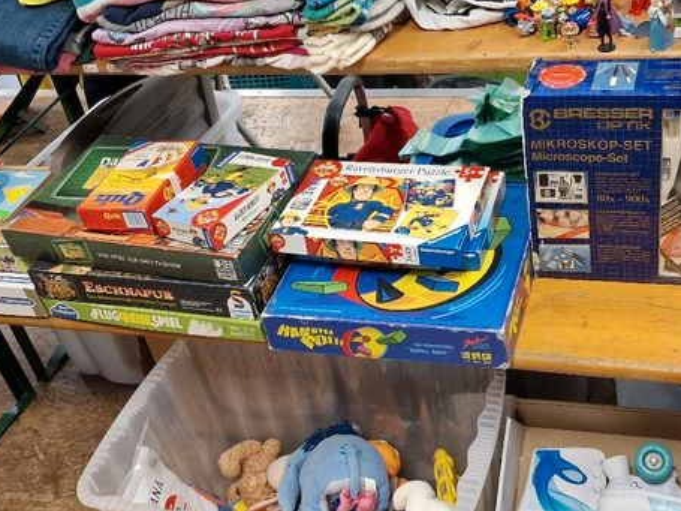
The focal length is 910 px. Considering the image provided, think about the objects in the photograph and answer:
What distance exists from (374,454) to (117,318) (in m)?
0.68

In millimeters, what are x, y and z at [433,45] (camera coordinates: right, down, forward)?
(188, -417, 1838)

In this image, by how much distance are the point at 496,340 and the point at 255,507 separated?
2.91ft

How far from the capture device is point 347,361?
2249 millimetres

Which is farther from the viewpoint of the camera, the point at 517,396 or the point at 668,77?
the point at 517,396

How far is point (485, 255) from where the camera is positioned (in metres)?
1.72

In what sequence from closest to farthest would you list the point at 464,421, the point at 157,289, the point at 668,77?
the point at 668,77 → the point at 157,289 → the point at 464,421

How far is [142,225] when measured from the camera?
6.07ft

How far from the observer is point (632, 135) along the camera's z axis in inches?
60.4

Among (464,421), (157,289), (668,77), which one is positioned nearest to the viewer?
(668,77)

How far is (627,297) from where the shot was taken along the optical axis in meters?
1.74

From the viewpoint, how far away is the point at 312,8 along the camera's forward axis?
186 cm

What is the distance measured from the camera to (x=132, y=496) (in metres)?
2.02

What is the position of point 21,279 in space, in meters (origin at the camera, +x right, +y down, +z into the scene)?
(-0.70, 0.06, 2.06)

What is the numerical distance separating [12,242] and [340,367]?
808 millimetres

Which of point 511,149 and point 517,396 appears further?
point 517,396

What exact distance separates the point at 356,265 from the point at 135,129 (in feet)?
3.71

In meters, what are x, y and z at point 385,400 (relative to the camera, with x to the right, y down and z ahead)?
(0.11, 0.37, 2.26)

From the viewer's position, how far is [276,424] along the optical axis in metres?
2.40

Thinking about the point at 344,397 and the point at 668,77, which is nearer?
the point at 668,77

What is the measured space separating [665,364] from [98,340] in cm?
188

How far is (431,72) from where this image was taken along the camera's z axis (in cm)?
179

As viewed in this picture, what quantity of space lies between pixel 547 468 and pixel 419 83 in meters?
2.63
